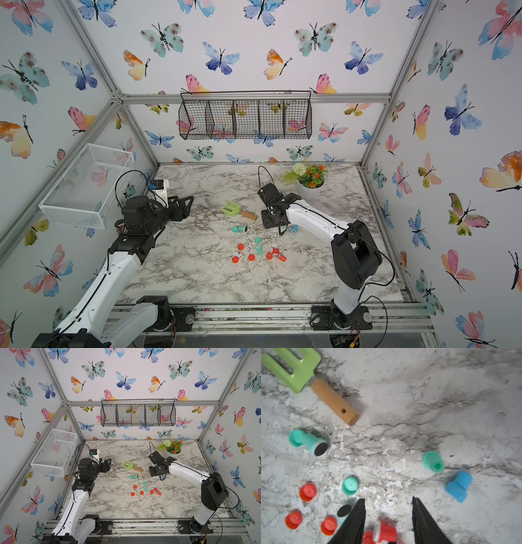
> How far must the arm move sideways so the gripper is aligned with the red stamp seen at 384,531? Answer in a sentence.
Seen from the wrist camera, the red stamp seen at 384,531 is offset from the fingertips by 0.2 centimeters left.
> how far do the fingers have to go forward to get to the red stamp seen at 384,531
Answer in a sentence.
Moving straight along its axis, the tool tip reaches the level of the red stamp seen at 384,531 after 3.5 centimeters.
